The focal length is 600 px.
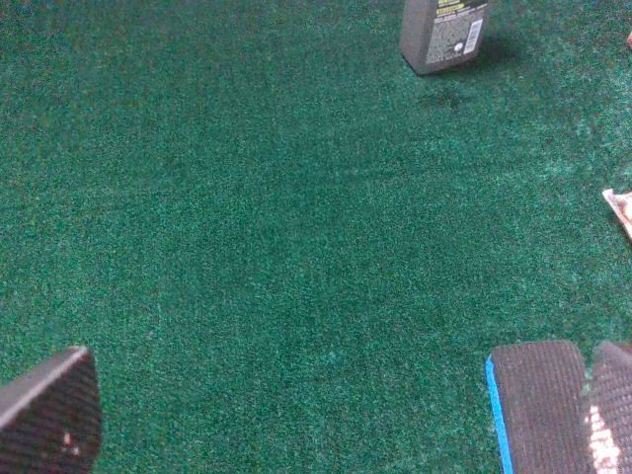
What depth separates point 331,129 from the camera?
1.541ft

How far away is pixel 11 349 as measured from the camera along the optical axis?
362mm

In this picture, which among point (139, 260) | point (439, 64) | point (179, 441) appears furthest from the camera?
point (439, 64)

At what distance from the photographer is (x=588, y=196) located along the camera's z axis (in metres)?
0.429

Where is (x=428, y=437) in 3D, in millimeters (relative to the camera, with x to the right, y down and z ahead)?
(59, 109, 331)

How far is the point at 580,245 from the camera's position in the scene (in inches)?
15.91

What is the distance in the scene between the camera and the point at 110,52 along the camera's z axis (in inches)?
20.56

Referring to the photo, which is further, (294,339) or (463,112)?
(463,112)

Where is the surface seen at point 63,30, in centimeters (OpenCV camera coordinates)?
(-23.0, -18.7, 54.0)

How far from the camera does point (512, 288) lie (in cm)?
38.5

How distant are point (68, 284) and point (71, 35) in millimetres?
264

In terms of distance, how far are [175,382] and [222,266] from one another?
0.083m

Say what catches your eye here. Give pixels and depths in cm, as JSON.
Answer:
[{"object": "grey eraser", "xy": [538, 405], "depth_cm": 33.2}]

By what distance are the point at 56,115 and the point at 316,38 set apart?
227 millimetres

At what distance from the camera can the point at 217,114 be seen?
48.1cm

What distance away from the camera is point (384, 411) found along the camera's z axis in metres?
0.339

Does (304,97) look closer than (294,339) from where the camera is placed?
No

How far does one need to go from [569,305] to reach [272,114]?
26.2 cm
